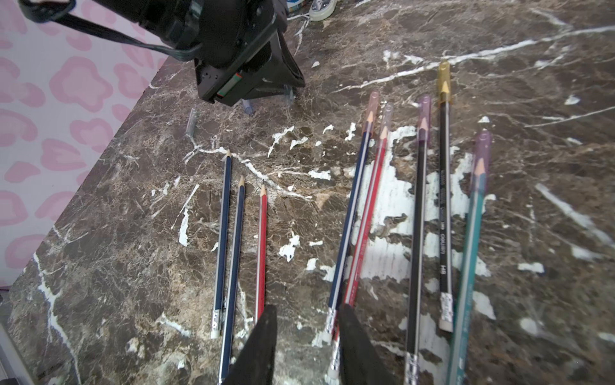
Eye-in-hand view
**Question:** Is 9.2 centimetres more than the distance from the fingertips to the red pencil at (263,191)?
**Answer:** No

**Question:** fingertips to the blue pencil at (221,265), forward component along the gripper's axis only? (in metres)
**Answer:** 0.085 metres

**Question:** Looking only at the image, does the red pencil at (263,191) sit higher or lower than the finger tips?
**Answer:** Higher

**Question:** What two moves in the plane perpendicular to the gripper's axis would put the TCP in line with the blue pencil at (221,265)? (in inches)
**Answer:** 3.1 inches left, then 2.1 inches down

